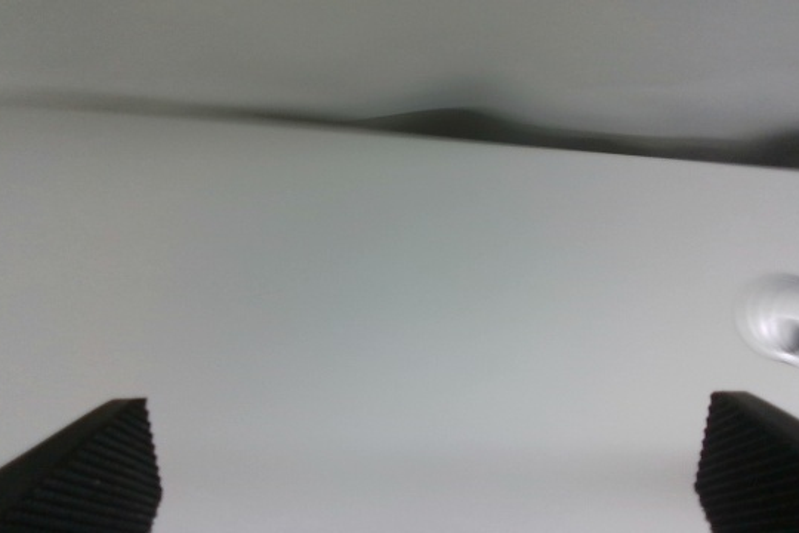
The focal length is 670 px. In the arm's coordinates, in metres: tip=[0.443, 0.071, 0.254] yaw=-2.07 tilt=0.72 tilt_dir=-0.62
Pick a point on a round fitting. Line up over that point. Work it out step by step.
Round fitting: pixel (798, 320)
Going straight down, the gripper lands at: (365, 500)
Error right in the picture ≈ 0.255 m
Error up in the picture ≈ 0.104 m
Picture right, in the arm's axes = (cos(yaw), sin(yaw)) = (cos(-2.07), sin(-2.07)) = (-0.479, -0.878)
Picture up, in the arm's axes = (-sin(yaw), cos(yaw)) = (0.878, -0.479)
Move = error right · picture right + error up · picture up = 0.255 · (-0.479, -0.878) + 0.104 · (0.878, -0.479) = (-0.031, -0.274) m
Target = tip + move = (0.443, 0.071) + (-0.031, -0.274) = (0.412, -0.203) m
Length of the move = √((-0.031)² + (-0.274)²) = 0.276 m
Already lined up (within 0.02 m)? 0.276 ≥ 0.02, so no
